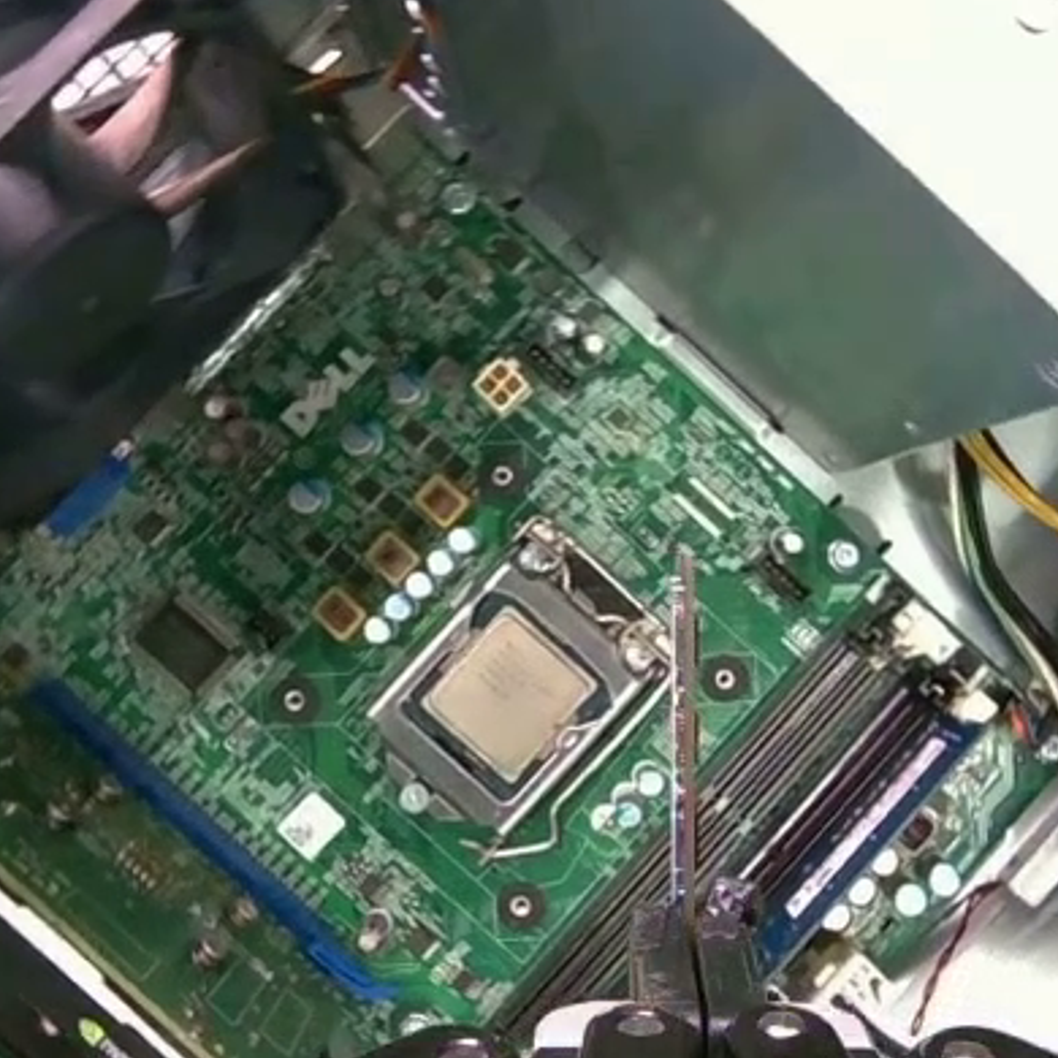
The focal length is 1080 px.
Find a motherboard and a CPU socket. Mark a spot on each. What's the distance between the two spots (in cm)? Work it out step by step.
Motherboard: pixel (275, 752), depth ≈ 26.2 cm
CPU socket: pixel (546, 665), depth ≈ 26.1 cm
Offset across the image ≈ 7.0 cm
Depth offset = 26.2 − 26.1 = 0.1 cm
Straight-line distance = √(offset across the image² + depth offset²) = √(7.0² + 0.1²) = 7.0 cm
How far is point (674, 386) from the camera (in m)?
0.272
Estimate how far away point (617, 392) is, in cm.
27.0
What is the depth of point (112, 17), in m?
0.123
